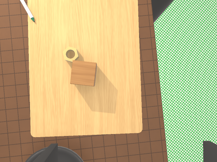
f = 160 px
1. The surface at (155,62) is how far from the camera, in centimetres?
39.2
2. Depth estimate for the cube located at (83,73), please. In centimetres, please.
33.3
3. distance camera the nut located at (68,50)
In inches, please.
14.5
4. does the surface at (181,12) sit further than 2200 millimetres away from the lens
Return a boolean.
False
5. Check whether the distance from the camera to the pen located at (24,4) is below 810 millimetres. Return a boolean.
True
